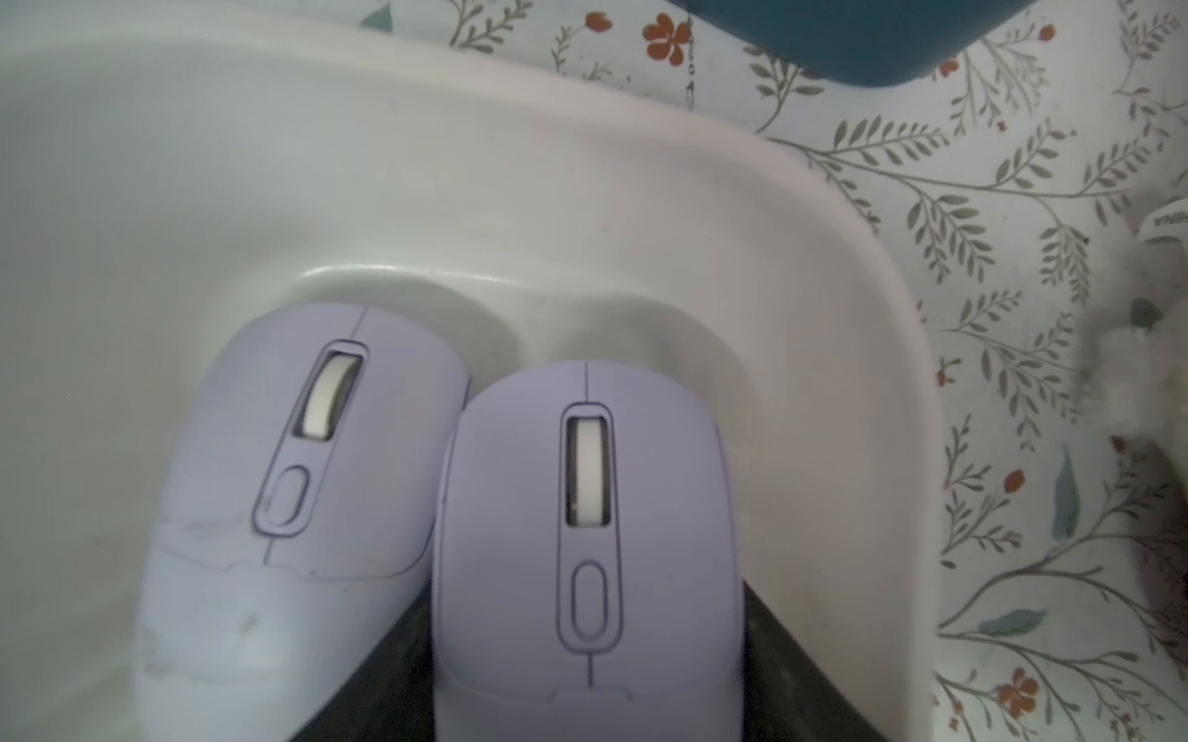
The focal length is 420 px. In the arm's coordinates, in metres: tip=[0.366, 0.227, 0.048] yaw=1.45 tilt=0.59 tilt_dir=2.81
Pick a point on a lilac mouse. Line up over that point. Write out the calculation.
Lilac mouse: at (578, 515)
Going straight down, the gripper lands at: (591, 601)
Error right in the picture ~ -0.005 m
Error up in the picture ~ 0.023 m
Picture right, in the arm's axes = (cos(yaw), sin(yaw)) = (cos(1.45), sin(1.45)) = (0.121, 0.993)
Picture up, in the arm's axes = (-sin(yaw), cos(yaw)) = (-0.993, 0.121)
Move = error right * picture right + error up * picture up = -0.005 * (0.121, 0.993) + 0.023 * (-0.993, 0.121) = (-0.023, -0.002) m
Target = tip + move = (0.366, 0.227) + (-0.023, -0.002) = (0.343, 0.225) m
Distance to move = sqrt((-0.023)**2 + (-0.002)**2) = 0.023 m
Lined up to begin with (within 0.02 m)? 0.023 >= 0.02, so no
